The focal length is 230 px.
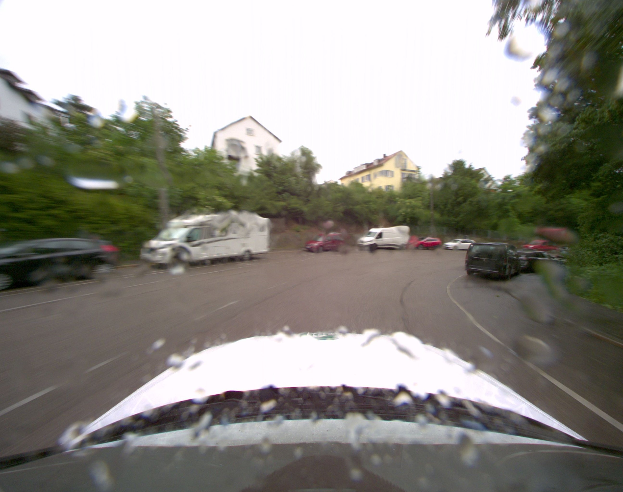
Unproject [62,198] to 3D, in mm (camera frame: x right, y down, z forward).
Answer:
(-11681, -2122, 10743)

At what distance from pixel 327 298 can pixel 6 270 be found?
877cm

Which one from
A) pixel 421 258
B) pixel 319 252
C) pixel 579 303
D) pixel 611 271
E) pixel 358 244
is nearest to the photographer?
pixel 579 303

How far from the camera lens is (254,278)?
9.21 meters

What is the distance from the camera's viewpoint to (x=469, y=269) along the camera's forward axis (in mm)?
12584

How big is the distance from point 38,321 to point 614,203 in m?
20.8

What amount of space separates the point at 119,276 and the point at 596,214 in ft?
71.5

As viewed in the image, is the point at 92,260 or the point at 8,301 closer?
the point at 8,301

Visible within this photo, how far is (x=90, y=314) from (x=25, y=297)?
116 inches

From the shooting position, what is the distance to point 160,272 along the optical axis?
1013cm

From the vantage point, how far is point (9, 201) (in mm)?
9330

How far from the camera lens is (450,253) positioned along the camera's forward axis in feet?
85.3

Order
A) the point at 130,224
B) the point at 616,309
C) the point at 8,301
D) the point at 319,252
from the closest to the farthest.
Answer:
the point at 8,301 → the point at 616,309 → the point at 130,224 → the point at 319,252

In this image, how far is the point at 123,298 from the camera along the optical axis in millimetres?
5994

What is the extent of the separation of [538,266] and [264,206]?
71.5ft

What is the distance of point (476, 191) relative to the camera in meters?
34.6

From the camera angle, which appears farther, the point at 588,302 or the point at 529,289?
the point at 529,289

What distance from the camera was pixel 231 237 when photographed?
539 inches

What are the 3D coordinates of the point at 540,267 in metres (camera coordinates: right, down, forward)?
(15.10, 1.48, 15.67)

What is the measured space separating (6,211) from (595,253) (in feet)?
79.7

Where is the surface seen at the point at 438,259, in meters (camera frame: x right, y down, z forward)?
(10.46, 1.28, 19.97)

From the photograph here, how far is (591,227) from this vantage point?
11948 millimetres

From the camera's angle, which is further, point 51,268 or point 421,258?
point 421,258
